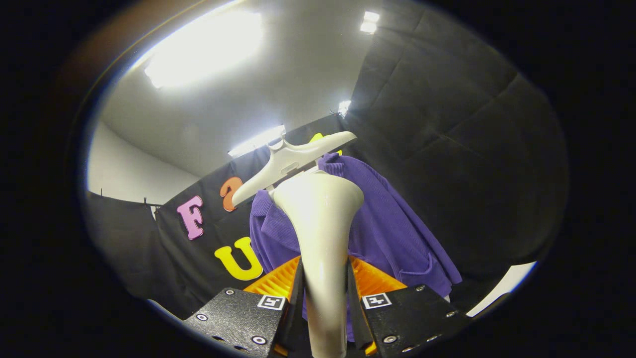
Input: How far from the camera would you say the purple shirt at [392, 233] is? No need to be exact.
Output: 30 cm
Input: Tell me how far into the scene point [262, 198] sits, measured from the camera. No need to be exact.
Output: 35 cm
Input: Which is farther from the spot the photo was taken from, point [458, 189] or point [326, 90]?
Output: point [326, 90]
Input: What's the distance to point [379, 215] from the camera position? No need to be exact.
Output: 31 cm
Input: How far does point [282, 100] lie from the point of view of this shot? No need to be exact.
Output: 208 cm
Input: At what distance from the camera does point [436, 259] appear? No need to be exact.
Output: 26 cm
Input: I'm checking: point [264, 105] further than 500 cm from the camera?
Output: no
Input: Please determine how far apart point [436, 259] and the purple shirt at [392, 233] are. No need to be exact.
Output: 14 cm
